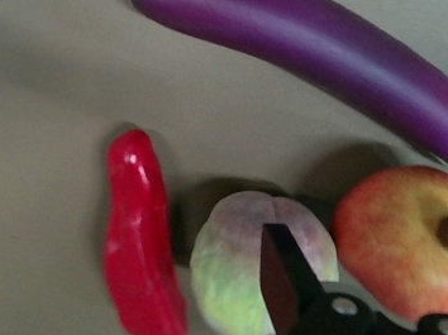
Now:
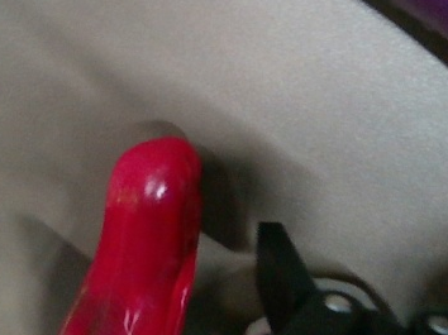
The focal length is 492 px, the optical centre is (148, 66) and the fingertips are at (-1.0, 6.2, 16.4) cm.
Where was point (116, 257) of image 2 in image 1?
[121, 200]
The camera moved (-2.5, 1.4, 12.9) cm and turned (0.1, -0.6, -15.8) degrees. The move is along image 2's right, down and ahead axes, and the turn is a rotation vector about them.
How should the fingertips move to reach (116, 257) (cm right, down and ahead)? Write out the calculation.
In image 1: (121, 200)
Lens distortion: small
Without the rotation = (121, 200) rotated by (-0.1, 0.6, 15.8) degrees = (91, 189)
Disparity in y = 189 - 257 = -68 px
Pixels from centre = 189 - 66 = 123 px
Depth = (focal length · move down - pixels from centre · move ahead) / disparity = (492 · 1.4 - 123 · 12.9) / (-68) = (688.8 - 1586.7) / (-68) = -897.9 / (-68) = 13.2 cm
Right of the camera = (x - centre x) · depth / focal length = (116 - 148) · 13.2 / 492 = -0.9 cm
Down from the camera = (y - centre y) · depth / focal length = (257 - 66) · 13.2 / 492 = 5.1 cm
Offset = (right, down, depth) - fingertips = (-0.9, 5.1, 13.2) - (-1.0, 6.2, 16.4) = (0.1, -1.1, -3.2) cm
Would the fingertips close on that exact spot? maybe
